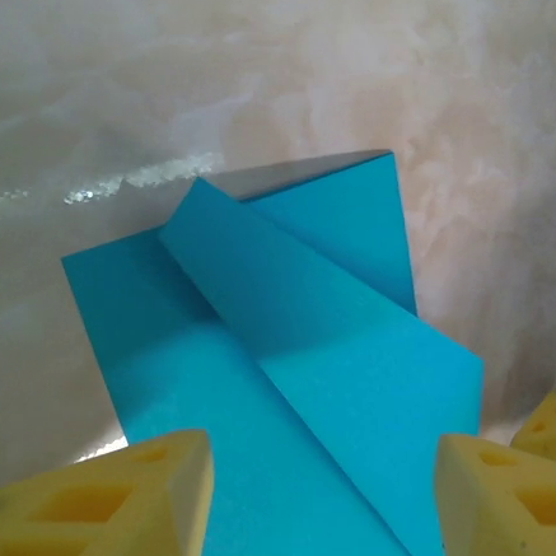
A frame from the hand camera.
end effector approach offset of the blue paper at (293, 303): 30 mm
